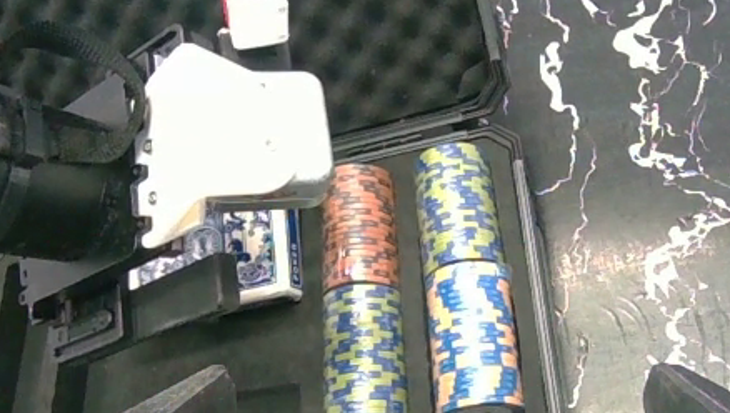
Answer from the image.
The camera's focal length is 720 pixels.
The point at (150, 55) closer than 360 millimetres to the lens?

Yes

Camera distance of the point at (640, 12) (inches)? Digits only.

17.4

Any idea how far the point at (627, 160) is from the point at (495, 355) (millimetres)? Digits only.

159

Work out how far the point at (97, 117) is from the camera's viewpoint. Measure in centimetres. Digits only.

29.1

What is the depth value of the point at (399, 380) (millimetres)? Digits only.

321

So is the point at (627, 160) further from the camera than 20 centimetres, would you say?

Yes

